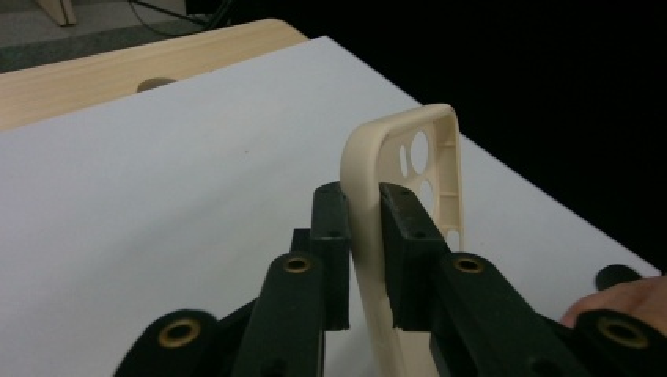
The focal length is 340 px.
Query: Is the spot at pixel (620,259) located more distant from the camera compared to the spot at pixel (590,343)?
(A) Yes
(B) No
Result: (A)
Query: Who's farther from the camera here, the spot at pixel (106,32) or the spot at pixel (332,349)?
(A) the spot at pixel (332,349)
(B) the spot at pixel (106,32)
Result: (B)
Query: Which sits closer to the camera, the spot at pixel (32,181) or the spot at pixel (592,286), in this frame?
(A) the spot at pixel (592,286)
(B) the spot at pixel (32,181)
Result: (B)
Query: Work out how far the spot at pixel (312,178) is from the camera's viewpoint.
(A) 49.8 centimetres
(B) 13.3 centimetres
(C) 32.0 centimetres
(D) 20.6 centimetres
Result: (C)
